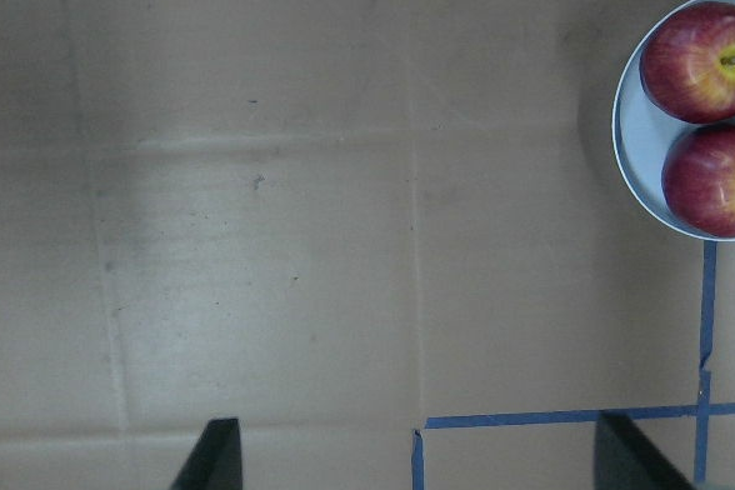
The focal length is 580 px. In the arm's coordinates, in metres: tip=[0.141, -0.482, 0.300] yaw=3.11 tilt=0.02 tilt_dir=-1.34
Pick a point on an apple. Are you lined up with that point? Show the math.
Apple: at (703, 66)
Spot straight below the gripper: (391, 261)
Gap right in the picture: about 0.199 m
Gap up in the picture: about 0.133 m
Picture right, in the arm's axes = (cos(yaw), sin(yaw)) = (cos(3.11), sin(3.11)) = (-1.000, 0.032)
Picture up, in the arm's axes = (-sin(yaw), cos(yaw)) = (-0.032, -1.000)
Move = gap right * picture right + gap up * picture up = 0.199 * (-1.000, 0.032) + 0.133 * (-0.032, -1.000) = (-0.203, -0.127) m
Target = tip + move = (0.141, -0.482) + (-0.203, -0.127) = (-0.062, -0.609) m
Length of the move = sqrt((-0.203)^2 + (-0.127)^2) = 0.239 m
Lined up (within 0.02 m)? 0.239 >= 0.02, so no
